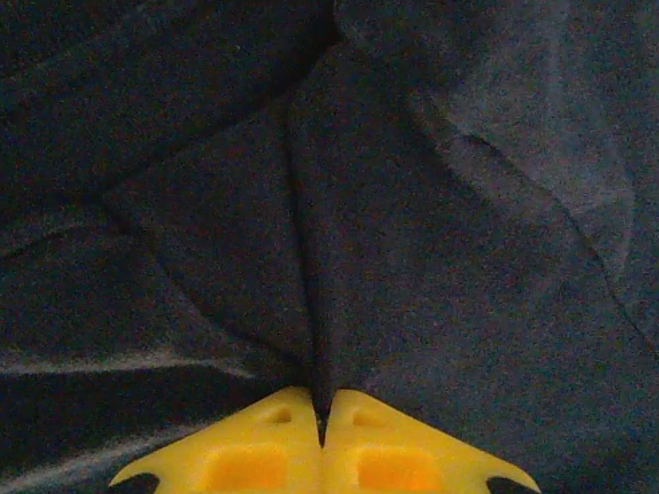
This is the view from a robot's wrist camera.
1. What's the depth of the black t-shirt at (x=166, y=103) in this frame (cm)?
The camera sees the black t-shirt at (x=166, y=103) at a depth of 9.6 centimeters.
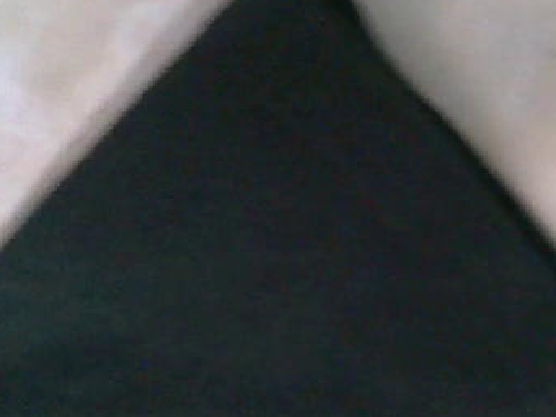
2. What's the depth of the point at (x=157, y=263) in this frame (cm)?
The camera sees the point at (x=157, y=263) at a depth of 17.5 centimeters.
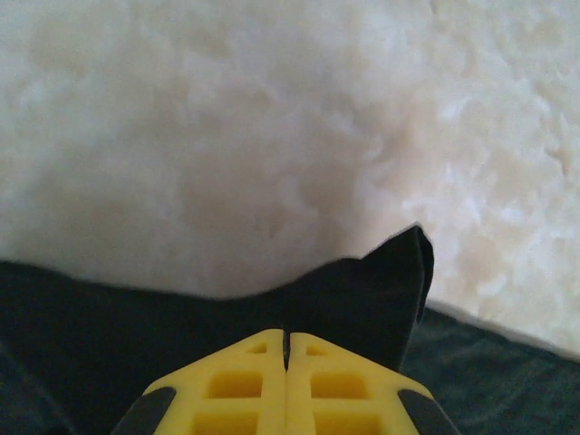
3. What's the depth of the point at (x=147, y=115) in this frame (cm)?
The camera sees the point at (x=147, y=115) at a depth of 20.6 centimeters.
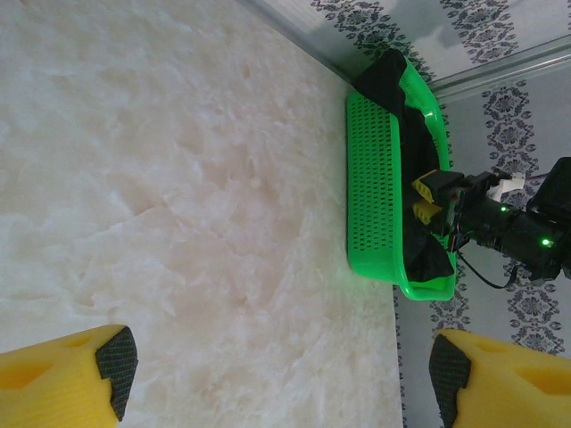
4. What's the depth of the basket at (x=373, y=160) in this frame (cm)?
The camera sees the basket at (x=373, y=160) at a depth of 51.0 centimeters.
